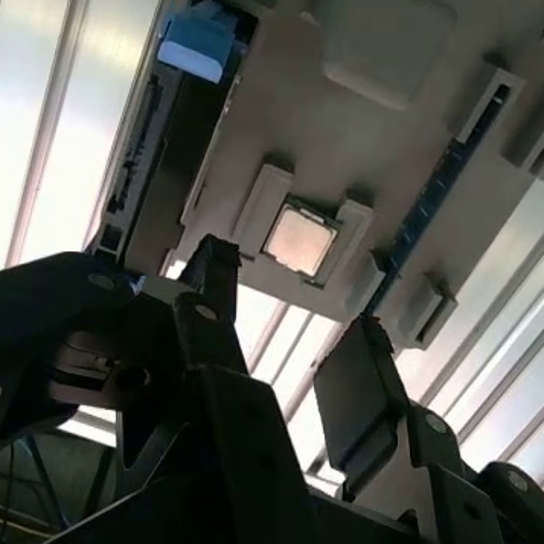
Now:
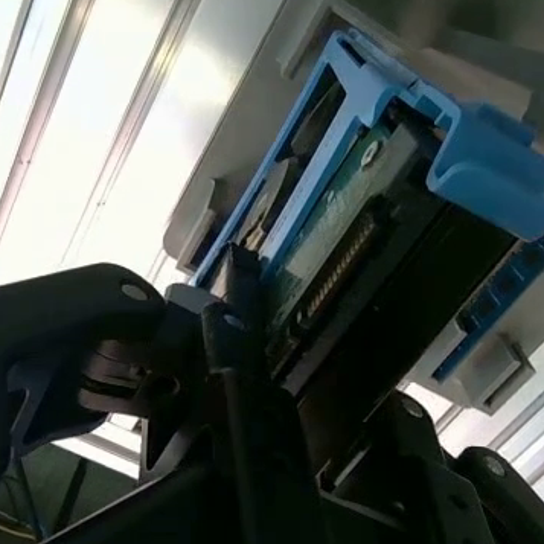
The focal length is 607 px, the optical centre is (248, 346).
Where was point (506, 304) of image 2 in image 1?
[414, 239]
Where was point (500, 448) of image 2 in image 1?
[450, 384]
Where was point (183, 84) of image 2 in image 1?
[92, 70]
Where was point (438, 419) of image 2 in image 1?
hidden
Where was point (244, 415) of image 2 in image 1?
on the gripper
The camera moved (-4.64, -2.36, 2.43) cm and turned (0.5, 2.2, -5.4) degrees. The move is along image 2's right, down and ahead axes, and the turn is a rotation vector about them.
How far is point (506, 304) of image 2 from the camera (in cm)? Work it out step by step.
Same point in image 1: (414, 239)
Lens distortion: small
Corrected for the turn = (414, 239) rotated by (-0.5, -2.2, 5.4) degrees = (398, 260)
Disparity in x = 398 - 506 = -108 px
Pixels from centre = 398 - 248 = 150 px
Depth = (focal length * move right - pixels from centre * move ahead) / disparity = (607 * (-4.64) - 150 * 2.43) / (-108) = (-2816.48 - 364.5) / (-108) = -3180.98 / (-108) = 29.5 cm
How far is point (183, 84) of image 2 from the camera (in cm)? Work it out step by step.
Same point in image 1: (92, 70)
Lens distortion: small
Corrected for the turn = (92, 70) rotated by (-0.5, -2.2, 5.4) degrees = (94, 59)
Disparity in x = 94 - 183 = -89 px
Pixels from centre = 94 - 248 = -154 px
Depth = (focal length * move right - pixels from centre * move ahead) / disparity = (607 * (-4.64) - (-154) * 2.43) / (-89) = (-2816.48 - (-374.22)) / (-89) = -2442.26 / (-89) = 27.4 cm
